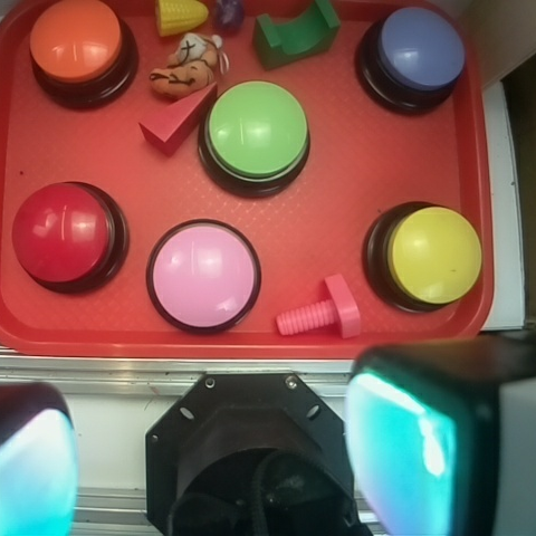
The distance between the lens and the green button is 25.6 cm.
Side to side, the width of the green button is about 6.9 cm.
